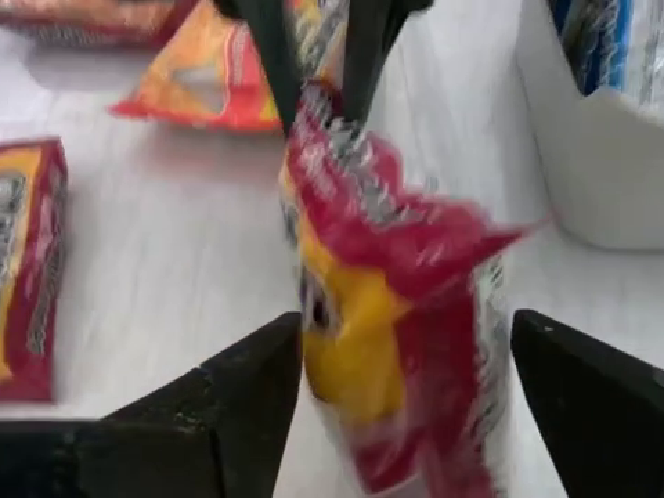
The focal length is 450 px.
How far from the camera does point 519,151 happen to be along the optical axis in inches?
9.62

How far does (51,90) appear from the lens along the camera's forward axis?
315 mm

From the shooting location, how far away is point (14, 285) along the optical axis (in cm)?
19.9

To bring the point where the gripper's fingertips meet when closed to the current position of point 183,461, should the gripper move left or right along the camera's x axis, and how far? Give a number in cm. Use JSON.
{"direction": "left", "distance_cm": 3.5}

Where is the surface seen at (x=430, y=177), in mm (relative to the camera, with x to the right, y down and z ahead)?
(54, -39, 241)

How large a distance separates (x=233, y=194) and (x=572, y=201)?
0.17 m

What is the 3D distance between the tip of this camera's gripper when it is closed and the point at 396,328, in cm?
2.7

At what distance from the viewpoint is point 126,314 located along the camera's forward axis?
8.41 inches

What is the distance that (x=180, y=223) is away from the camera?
241mm

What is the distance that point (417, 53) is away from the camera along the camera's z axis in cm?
30.3

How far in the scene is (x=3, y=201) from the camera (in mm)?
225

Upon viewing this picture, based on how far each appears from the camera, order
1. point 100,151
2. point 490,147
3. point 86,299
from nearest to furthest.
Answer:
point 86,299 < point 490,147 < point 100,151

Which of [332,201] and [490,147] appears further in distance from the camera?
[490,147]

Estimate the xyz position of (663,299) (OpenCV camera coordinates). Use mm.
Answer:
(147, 22, 187)

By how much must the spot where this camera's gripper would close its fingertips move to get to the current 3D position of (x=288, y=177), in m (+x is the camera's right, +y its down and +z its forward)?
(-0.029, -0.037, 0.003)

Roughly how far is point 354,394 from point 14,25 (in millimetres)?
365

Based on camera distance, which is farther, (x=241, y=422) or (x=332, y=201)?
(x=332, y=201)

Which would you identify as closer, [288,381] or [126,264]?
[288,381]

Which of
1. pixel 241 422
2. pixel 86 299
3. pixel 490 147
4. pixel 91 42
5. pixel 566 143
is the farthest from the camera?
pixel 91 42

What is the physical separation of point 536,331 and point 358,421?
41 mm

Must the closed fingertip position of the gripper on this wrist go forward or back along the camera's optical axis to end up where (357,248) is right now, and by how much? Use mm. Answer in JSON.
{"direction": "back", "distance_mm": 22}

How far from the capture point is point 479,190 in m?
0.23

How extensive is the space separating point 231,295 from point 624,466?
0.576 ft

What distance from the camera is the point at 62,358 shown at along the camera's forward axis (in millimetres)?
204

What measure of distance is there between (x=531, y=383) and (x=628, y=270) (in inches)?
5.65

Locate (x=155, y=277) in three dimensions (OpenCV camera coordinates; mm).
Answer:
(-85, 14, 223)
